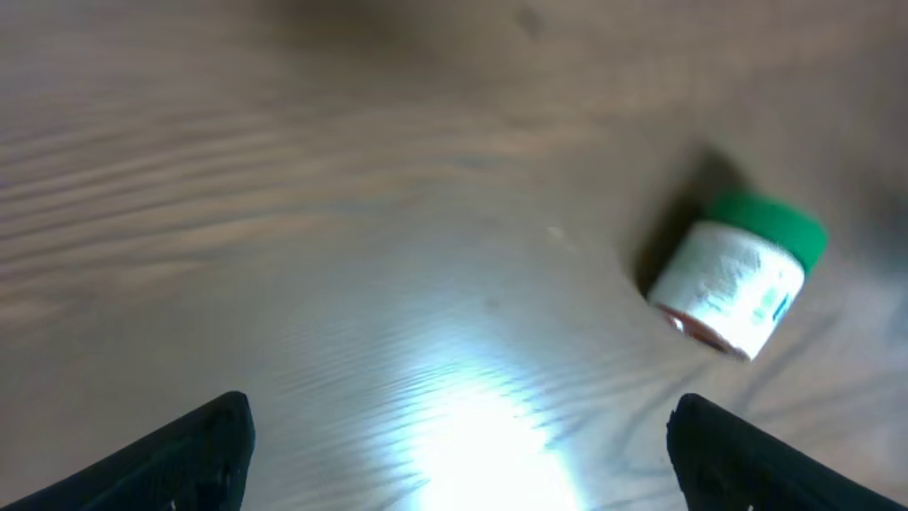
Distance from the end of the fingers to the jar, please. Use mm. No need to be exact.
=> 219 millimetres
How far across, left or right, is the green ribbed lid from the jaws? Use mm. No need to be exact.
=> Right 161 millimetres
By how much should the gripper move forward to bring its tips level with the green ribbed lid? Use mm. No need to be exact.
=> 173 millimetres
